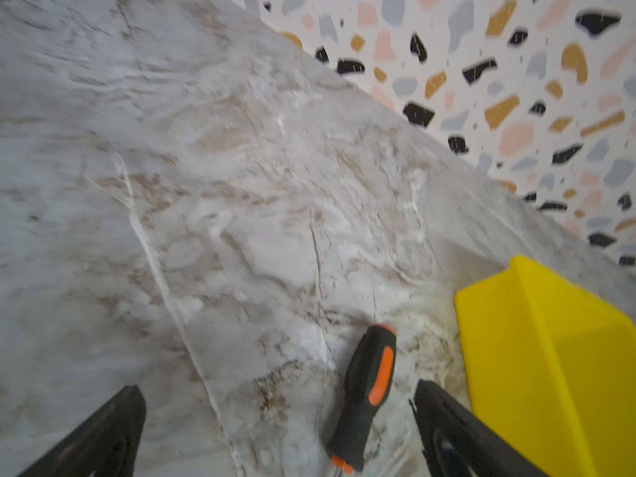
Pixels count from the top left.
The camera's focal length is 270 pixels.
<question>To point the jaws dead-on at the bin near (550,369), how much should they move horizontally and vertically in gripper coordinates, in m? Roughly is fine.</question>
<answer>right: 0.20 m; down: 0.08 m</answer>
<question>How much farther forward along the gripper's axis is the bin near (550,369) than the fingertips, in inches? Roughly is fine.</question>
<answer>about 3 in</answer>
